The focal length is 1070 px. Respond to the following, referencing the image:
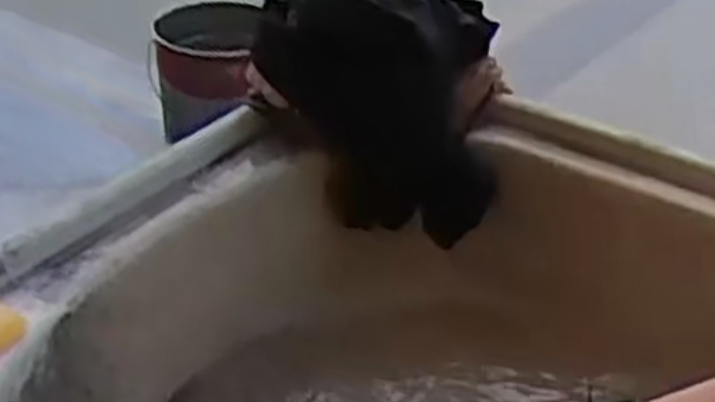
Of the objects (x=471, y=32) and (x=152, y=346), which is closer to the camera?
(x=152, y=346)

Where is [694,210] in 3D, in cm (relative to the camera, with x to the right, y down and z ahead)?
(24.2, 0.6, 75.4)

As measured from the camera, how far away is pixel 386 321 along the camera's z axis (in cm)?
84.3

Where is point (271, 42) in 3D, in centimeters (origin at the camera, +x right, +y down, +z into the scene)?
(-6.2, -11.5, 78.9)

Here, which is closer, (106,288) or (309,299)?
(106,288)

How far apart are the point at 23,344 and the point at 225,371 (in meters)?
0.222

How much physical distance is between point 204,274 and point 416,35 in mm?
233

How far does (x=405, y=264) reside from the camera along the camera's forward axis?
0.835 m

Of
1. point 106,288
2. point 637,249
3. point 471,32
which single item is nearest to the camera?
point 106,288

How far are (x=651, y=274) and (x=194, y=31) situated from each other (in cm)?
196.4

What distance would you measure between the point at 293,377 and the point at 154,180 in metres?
0.195

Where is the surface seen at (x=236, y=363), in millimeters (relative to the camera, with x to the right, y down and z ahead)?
(-91, 123, 819)

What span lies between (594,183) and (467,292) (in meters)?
0.132

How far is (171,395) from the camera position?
30.42 inches

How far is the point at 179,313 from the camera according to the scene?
2.523 ft

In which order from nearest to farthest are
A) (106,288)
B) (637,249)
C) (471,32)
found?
(106,288), (637,249), (471,32)

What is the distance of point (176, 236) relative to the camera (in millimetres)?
761

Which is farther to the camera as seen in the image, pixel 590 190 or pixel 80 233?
pixel 590 190

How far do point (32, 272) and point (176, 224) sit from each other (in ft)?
0.381

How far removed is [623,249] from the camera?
765 mm

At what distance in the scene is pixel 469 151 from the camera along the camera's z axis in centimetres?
81.2

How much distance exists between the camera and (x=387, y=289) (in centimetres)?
84.1

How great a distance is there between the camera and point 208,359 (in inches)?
31.55
